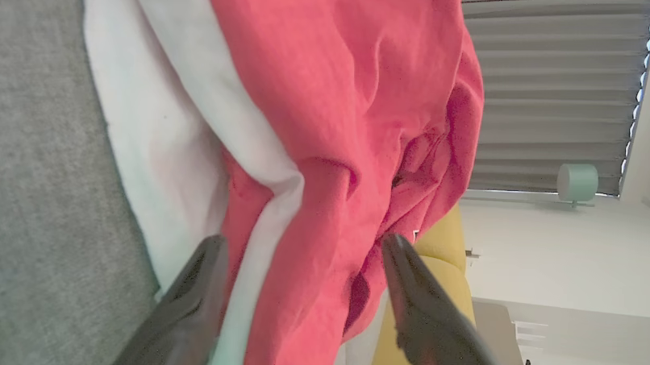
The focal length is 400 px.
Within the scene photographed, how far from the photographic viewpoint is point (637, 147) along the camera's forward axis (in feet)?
10.721

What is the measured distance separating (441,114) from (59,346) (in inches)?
7.37

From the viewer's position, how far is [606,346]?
1.847 meters

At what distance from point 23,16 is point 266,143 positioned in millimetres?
65

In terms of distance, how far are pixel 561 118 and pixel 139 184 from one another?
3872mm

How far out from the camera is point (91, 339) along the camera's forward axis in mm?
104

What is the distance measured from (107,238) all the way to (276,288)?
0.051m

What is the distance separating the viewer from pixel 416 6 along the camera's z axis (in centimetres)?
16.2

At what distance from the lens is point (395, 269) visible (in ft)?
0.296

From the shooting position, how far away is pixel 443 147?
0.229 meters

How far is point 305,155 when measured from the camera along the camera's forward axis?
0.115m

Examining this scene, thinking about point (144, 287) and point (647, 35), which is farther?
point (647, 35)

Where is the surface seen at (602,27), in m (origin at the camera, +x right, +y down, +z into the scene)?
(2.115, -1.179, 3.148)

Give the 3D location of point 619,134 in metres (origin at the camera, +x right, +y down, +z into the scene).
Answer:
(2.406, -0.386, 3.326)

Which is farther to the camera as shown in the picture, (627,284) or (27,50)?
(627,284)

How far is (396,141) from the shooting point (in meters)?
0.194

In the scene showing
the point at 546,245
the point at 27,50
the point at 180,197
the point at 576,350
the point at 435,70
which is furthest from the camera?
the point at 546,245

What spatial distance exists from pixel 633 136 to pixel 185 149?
4.048 m

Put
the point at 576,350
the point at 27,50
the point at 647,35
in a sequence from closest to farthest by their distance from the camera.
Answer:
1. the point at 27,50
2. the point at 576,350
3. the point at 647,35

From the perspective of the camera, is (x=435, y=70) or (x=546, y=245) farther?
(x=546, y=245)

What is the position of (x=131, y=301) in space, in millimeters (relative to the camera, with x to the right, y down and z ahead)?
(-61, 38, 117)

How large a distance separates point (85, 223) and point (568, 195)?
3.452 metres

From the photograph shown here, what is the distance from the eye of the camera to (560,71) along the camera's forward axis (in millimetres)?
3291
